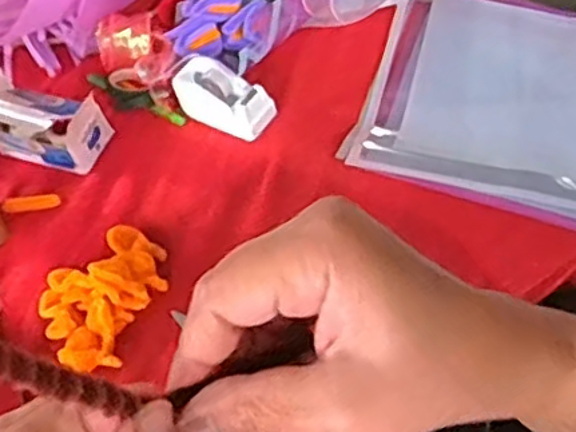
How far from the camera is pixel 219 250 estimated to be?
0.734m

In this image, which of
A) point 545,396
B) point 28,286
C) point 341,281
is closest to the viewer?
point 341,281

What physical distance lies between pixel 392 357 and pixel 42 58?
76.5 centimetres

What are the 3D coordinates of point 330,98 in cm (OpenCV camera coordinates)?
(4.6, -12.4, 80.6)

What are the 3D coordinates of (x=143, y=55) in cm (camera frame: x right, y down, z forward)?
(-15.5, -17.4, 83.9)

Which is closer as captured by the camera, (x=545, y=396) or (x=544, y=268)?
(x=545, y=396)

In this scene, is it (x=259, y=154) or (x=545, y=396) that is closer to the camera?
(x=545, y=396)

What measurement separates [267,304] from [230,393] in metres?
0.032

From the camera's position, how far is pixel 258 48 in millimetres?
815

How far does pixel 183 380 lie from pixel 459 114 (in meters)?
0.586

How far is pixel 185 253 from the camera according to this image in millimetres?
746

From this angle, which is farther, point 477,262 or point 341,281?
point 477,262

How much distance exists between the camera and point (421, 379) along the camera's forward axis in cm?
24.2

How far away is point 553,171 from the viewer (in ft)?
2.345

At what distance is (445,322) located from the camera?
24.2cm

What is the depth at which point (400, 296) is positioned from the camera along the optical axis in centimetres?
24.0

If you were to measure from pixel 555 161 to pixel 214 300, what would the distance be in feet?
1.830

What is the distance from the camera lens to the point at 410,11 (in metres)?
0.861

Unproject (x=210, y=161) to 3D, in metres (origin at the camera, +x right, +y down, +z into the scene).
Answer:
(-0.078, -0.057, 0.800)

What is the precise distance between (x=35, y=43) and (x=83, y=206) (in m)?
0.235

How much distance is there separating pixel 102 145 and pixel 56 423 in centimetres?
61.5

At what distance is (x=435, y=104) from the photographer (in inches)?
31.26

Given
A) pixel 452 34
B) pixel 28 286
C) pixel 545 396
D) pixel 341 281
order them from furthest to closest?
pixel 452 34 → pixel 28 286 → pixel 545 396 → pixel 341 281
